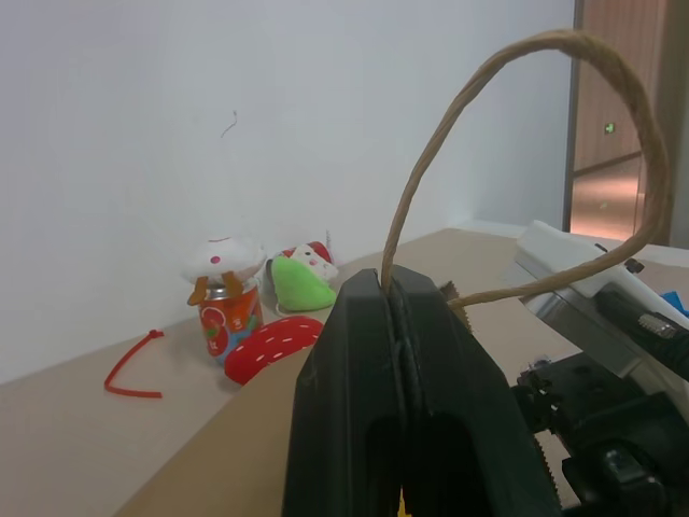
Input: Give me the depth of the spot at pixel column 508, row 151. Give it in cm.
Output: 89.5
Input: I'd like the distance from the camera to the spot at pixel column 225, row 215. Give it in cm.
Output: 55.8
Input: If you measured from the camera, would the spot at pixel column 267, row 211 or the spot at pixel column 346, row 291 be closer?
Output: spot at pixel column 346, row 291
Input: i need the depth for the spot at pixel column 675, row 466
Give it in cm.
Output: 13.3
